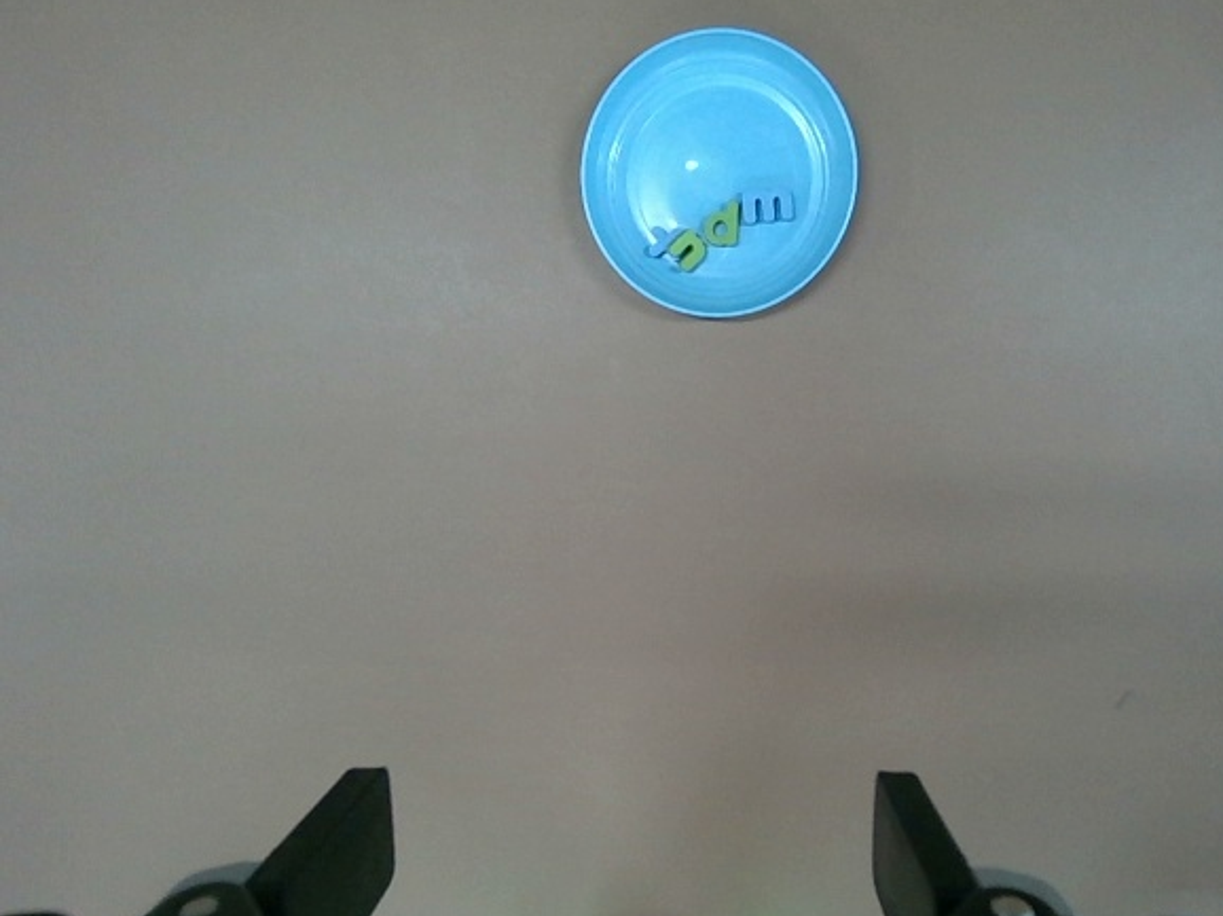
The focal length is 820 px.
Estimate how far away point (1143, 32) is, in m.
0.589
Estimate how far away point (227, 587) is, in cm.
67.9
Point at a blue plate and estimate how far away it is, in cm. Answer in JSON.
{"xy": [716, 176], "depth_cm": 60.8}
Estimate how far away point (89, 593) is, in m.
0.683
